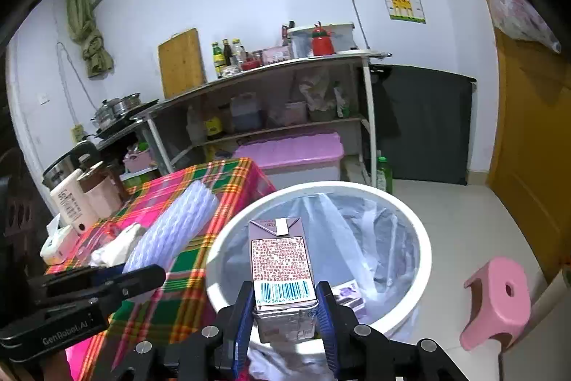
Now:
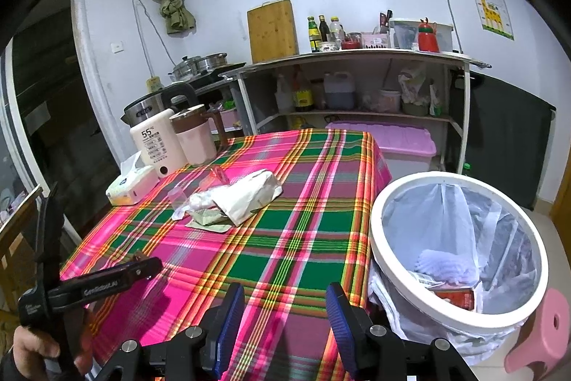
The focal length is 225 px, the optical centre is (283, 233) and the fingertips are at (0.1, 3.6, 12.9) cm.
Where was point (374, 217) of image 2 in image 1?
[213, 251]
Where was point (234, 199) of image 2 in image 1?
[114, 255]
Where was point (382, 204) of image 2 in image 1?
[226, 236]
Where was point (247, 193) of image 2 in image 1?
[123, 247]
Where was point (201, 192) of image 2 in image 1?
[99, 249]
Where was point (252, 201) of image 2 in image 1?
[129, 254]
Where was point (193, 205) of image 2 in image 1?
[95, 261]
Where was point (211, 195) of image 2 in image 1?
[105, 250]
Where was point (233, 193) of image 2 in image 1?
[113, 249]
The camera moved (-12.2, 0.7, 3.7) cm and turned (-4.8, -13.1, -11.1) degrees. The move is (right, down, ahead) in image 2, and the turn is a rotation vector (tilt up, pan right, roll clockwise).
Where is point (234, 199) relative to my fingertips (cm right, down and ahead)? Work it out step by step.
Match in image 1: (114, 255)
Lens distortion: too large to triangulate
Depth by eye ≈ 27.3 cm
Right of the camera = (x − centre x) × depth / focal length = (234 − 283) × 27.3 / 225 = -5.9 cm
Down from the camera = (y − centre y) × depth / focal length = (199 − 233) × 27.3 / 225 = -4.1 cm
From the fingertips = (right, down, depth) − fingertips = (-5.9, -4.1, 27.3) − (0.1, 3.6, 12.9) = (-6.0, -7.7, 14.4) cm
Is that point where the fingertips would close? no
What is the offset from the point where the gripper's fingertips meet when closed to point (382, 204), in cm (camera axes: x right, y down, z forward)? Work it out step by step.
Match in image 1: (226, 236)
Lens distortion: too large to triangulate
Depth by eye ≈ 24.2 cm
Right of the camera ≈ 11.6 cm
Down from the camera ≈ -3.3 cm
From the fingertips = (right, down, depth) − fingertips = (11.6, -3.3, 24.2) − (0.1, 3.6, 12.9) = (11.5, -6.9, 11.3) cm
Is that point where the fingertips would close? no
